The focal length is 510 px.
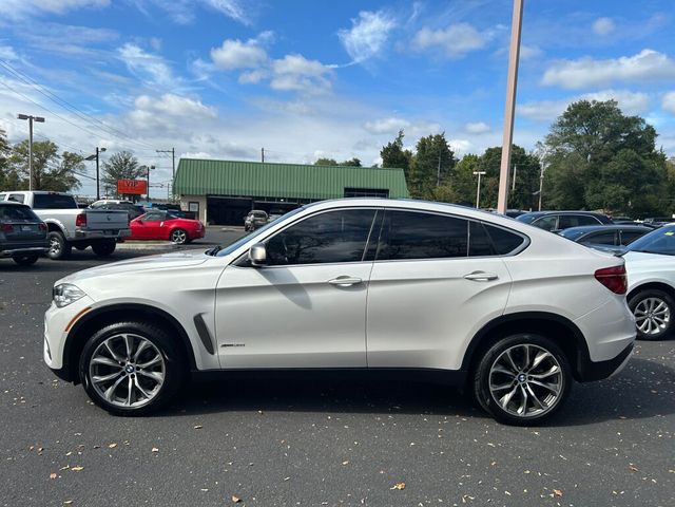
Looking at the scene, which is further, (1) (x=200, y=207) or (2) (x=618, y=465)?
(1) (x=200, y=207)

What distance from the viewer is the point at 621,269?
159 inches

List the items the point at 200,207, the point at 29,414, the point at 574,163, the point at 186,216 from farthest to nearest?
the point at 574,163 > the point at 200,207 > the point at 186,216 > the point at 29,414

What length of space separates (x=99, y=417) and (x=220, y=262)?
1.54 metres

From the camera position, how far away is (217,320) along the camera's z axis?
12.8 ft

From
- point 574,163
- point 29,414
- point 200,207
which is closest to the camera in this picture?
point 29,414

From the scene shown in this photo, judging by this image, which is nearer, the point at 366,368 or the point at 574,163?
the point at 366,368

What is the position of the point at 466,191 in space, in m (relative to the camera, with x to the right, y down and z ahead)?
(17.50, -8.36, 69.19)

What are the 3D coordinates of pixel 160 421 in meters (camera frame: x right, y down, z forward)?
(-1.36, 1.30, 3.93)

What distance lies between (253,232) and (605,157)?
8148 centimetres

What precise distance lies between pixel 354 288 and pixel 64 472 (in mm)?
2237

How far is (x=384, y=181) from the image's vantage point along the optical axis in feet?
153

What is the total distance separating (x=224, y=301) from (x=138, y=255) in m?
13.6

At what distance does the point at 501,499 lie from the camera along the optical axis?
300 cm

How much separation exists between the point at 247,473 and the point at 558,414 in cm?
261

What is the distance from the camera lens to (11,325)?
269 inches

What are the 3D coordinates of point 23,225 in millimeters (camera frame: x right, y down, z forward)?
(-7307, -651, 11898)

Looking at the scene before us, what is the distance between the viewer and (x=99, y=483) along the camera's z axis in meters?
3.07

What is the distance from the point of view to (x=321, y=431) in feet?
12.6

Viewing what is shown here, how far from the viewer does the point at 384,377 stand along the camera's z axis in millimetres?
3979

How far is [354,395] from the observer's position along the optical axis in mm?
4566

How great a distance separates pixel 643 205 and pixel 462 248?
80.0m

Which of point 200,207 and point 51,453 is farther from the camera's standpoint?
point 200,207
